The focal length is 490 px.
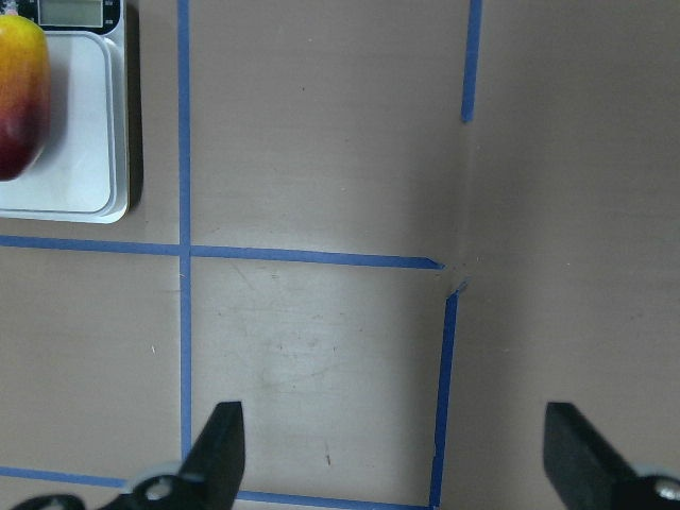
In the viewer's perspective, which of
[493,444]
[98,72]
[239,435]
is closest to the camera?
[239,435]

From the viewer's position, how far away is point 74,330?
502mm

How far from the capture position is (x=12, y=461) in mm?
527

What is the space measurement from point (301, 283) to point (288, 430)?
0.502 ft

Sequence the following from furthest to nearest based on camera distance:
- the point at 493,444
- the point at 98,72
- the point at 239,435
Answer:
the point at 493,444 → the point at 98,72 → the point at 239,435

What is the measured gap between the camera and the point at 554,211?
44.9 cm

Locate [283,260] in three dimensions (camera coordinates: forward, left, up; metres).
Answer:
(0.475, 0.059, -0.007)

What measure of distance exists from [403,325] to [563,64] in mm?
276

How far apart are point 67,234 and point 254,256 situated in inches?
7.48

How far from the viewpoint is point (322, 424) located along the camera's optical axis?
0.494 meters

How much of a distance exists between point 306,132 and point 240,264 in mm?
141

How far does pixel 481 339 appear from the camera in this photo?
47.0 cm

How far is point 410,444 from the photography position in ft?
1.608

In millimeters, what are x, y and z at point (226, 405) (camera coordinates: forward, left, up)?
(144, 34, -44)

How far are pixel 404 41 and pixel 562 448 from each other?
0.391m

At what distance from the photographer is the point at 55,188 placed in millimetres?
449

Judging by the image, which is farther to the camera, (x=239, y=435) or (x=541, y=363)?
(x=541, y=363)

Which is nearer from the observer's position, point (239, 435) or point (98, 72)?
point (239, 435)

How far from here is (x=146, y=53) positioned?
0.459 meters

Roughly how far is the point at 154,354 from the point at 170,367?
0.068ft

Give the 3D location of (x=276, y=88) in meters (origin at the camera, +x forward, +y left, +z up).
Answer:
(0.454, 0.063, 0.153)

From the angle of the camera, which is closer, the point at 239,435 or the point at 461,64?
the point at 239,435

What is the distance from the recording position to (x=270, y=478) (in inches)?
19.92
